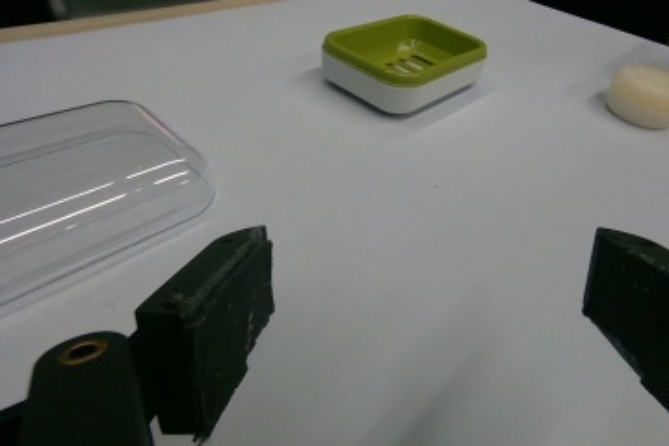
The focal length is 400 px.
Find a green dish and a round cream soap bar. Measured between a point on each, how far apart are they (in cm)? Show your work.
Green dish: pixel (404, 49), depth ≈ 38.5 cm
Round cream soap bar: pixel (649, 95), depth ≈ 35.4 cm
Difference in the image plane ≈ 22.3 cm
Depth difference = 38.5 - 35.4 = 3.1 cm
Total distance = √(difference in the image plane² + depth difference²) = √(22.3² + 3.1²) = 22.5 cm
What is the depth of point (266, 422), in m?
0.151
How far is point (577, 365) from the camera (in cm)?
18.8
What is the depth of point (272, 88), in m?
0.322
